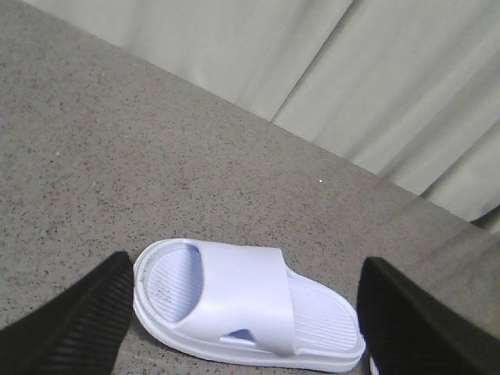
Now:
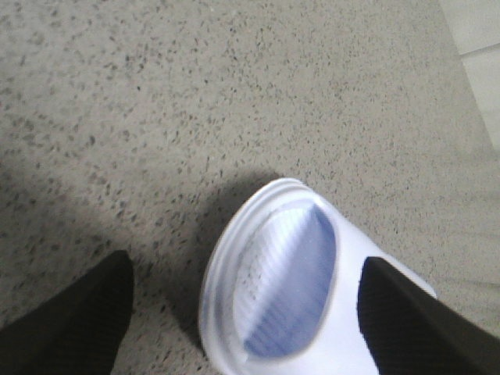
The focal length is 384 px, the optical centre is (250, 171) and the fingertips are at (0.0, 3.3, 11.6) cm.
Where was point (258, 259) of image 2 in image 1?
[162, 282]
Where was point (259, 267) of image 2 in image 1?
[165, 286]
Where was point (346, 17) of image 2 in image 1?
[167, 149]
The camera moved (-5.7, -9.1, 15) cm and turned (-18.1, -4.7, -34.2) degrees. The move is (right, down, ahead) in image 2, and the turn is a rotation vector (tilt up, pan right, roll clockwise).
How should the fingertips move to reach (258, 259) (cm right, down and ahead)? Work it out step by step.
Same point in image 1: (162, 282)
Lens distortion: small
Without the rotation = (162, 282) rotated by (18.1, 4.7, 34.2) degrees = (184, 107)
Disparity in y = 107 - 259 = -152 px
Pixels from centre = 107 - 171 = -64 px
Depth = (focal length * move down - pixels from centre * move ahead) / disparity = (384 * (-9.1) - (-64) * 15) / (-152) = (-3494.4 - (-960)) / (-152) = -2534.4 / (-152) = 16.7 cm
Right of the camera = (x - centre x) * depth / focal length = (258 - 250) * 16.7 / 384 = 0.3 cm
Down from the camera = (y - centre y) * depth / focal length = (259 - 171) * 16.7 / 384 = 3.8 cm
From the fingertips = (right, down, depth) - fingertips = (0.3, 3.8, 16.7) - (0.0, 3.3, 11.6) = (0.3, 0.5, 5.1) cm
Would closing now pinch that exact spot? no
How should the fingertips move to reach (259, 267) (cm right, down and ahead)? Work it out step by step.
Same point in image 1: (165, 286)
Lens distortion: small
Without the rotation = (165, 286) rotated by (18.1, 4.7, 34.2) degrees = (184, 112)
Disparity in y = 112 - 267 = -155 px
Pixels from centre = 112 - 171 = -59 px
Depth = (focal length * move down - pixels from centre * move ahead) / disparity = (384 * (-9.1) - (-59) * 15) / (-155) = (-3494.4 - (-885)) / (-155) = -2609.4 / (-155) = 16.8 cm
Right of the camera = (x - centre x) * depth / focal length = (259 - 250) * 16.8 / 384 = 0.4 cm
Down from the camera = (y - centre y) * depth / focal length = (267 - 171) * 16.8 / 384 = 4.2 cm
From the fingertips = (right, down, depth) - fingertips = (0.4, 4.2, 16.8) - (0.0, 3.3, 11.6) = (0.4, 0.9, 5.2) cm
Would closing now pinch that exact spot? no
